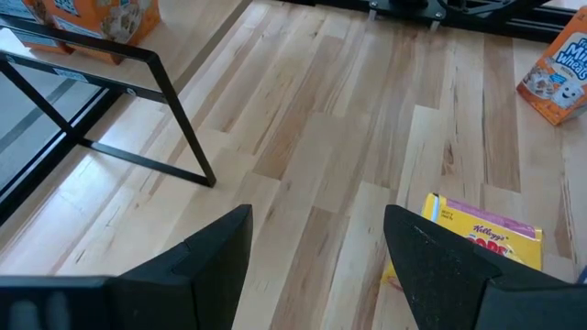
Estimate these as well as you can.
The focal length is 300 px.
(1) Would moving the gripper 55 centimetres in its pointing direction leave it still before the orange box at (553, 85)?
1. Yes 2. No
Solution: 2
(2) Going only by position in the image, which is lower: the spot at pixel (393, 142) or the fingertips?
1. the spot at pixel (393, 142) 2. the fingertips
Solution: 2
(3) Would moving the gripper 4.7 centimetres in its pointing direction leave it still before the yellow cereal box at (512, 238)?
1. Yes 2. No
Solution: 1
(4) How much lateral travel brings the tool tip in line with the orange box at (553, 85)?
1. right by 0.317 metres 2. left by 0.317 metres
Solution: 1
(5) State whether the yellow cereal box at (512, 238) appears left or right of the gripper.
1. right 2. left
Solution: 1
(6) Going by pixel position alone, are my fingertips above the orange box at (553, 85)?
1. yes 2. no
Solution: 2
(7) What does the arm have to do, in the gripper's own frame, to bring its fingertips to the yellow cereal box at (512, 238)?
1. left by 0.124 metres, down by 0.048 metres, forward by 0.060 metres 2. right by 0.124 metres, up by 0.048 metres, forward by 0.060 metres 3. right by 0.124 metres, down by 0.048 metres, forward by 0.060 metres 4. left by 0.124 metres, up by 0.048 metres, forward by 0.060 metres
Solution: 3
